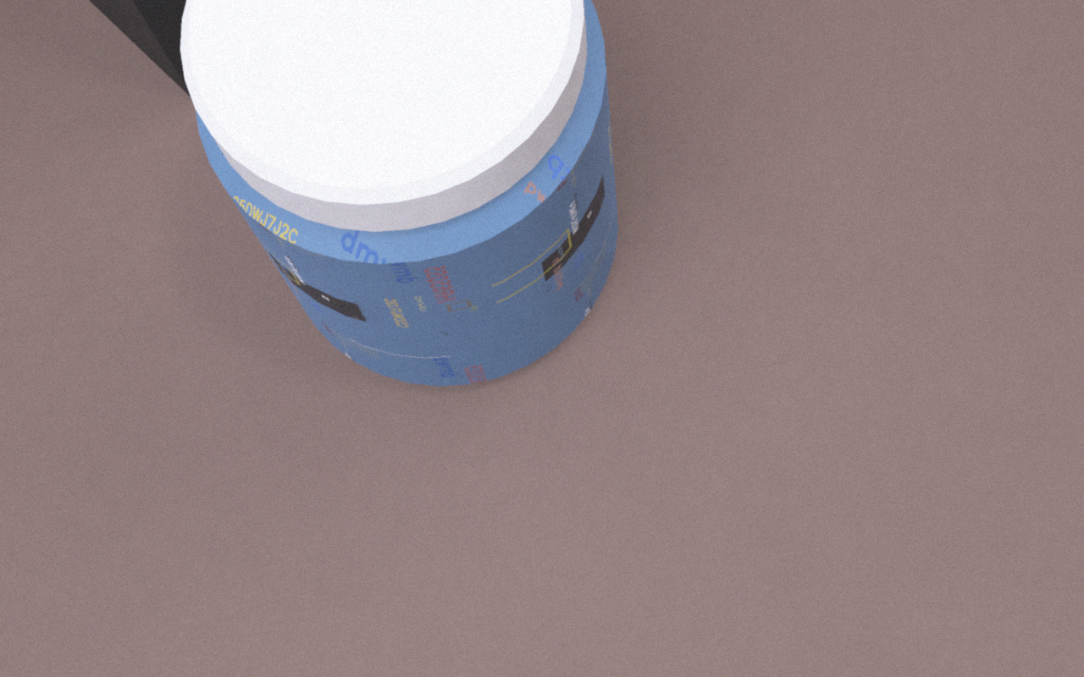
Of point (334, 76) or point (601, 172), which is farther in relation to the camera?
point (601, 172)

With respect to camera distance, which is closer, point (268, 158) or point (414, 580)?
point (268, 158)

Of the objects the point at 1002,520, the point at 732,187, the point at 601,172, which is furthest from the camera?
the point at 732,187

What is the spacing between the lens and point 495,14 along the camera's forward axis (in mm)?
249

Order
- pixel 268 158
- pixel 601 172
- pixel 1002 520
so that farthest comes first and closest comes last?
pixel 1002 520
pixel 601 172
pixel 268 158

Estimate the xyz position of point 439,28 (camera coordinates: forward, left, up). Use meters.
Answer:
(0.249, 0.017, 0.053)

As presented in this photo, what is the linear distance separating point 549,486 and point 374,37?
0.370 ft

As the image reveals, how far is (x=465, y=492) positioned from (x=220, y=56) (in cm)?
11.4

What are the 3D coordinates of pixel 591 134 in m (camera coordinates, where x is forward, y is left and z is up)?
(0.262, -0.009, 0.037)

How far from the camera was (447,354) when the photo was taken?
0.303 m

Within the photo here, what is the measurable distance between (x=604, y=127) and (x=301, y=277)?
0.211 feet

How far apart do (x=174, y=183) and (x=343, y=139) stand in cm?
12.2

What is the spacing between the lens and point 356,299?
0.277 meters

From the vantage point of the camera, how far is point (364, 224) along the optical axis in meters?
0.249

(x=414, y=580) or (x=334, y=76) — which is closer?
(x=334, y=76)

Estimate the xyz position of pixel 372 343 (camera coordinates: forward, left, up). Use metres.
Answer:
(0.302, 0.035, -0.001)

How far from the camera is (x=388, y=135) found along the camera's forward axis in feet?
0.796

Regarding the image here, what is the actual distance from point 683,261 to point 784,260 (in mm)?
23

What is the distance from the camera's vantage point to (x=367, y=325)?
0.291 metres

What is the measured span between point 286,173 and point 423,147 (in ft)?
0.075

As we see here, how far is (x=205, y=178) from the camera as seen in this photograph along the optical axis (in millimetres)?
351

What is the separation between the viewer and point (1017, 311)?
12.75 inches

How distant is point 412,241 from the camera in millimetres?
255
